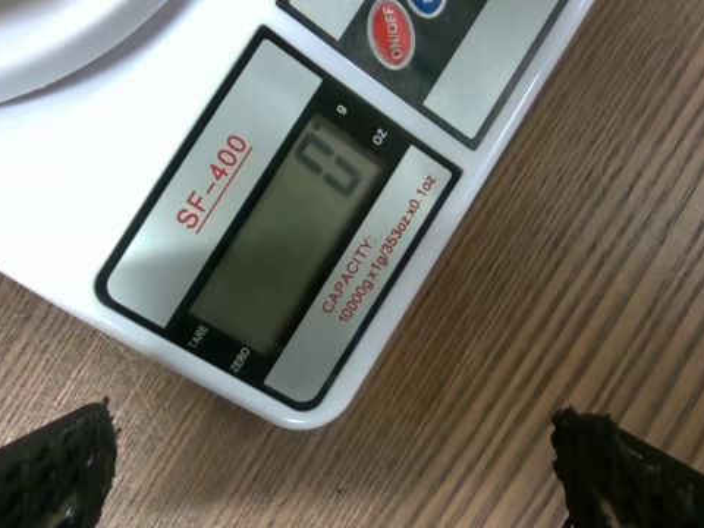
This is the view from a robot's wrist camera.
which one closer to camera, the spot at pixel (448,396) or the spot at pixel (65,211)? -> spot at pixel (65,211)
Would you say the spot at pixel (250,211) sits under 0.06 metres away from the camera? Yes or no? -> no
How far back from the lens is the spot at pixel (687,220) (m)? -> 0.138
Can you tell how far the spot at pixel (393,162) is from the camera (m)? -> 0.110
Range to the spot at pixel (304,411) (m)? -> 0.110
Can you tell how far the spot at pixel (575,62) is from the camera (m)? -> 0.133
